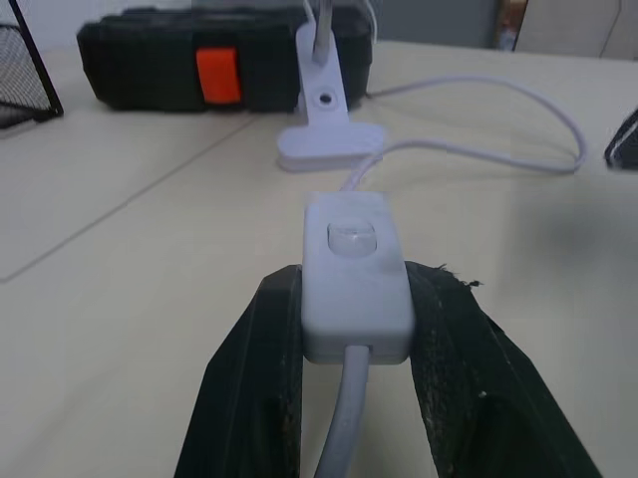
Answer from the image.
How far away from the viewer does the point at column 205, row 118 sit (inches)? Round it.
13 inches
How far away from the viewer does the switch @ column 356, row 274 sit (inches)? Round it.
3 inches
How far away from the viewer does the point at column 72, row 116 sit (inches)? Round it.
14 inches
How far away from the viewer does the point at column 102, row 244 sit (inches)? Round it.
8 inches
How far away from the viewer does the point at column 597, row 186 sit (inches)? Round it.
9 inches
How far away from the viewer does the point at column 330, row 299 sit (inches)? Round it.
3 inches
